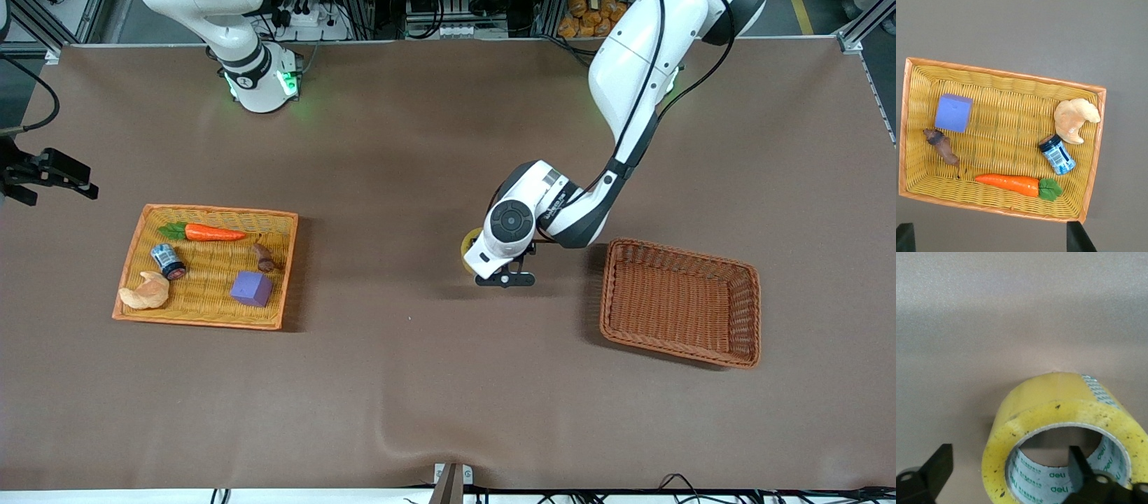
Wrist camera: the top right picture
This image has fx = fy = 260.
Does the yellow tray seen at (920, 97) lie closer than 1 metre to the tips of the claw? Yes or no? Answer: yes
